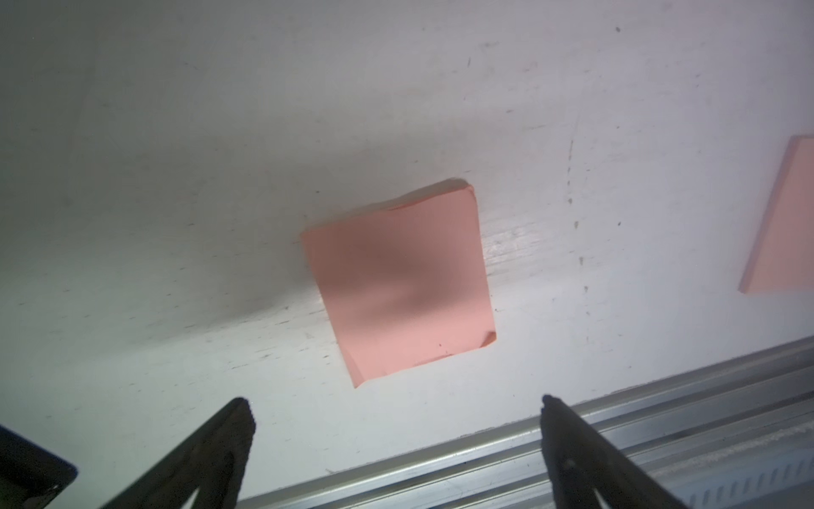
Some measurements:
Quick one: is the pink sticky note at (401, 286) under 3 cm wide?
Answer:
No
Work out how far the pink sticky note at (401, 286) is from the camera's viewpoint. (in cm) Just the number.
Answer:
13.7
